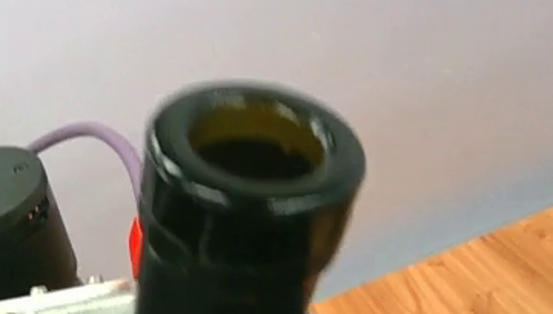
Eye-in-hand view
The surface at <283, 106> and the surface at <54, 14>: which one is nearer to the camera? the surface at <283, 106>
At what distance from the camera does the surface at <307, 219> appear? 87 mm
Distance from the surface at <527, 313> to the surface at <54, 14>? 598 mm
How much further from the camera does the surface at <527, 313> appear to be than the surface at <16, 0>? 171 mm
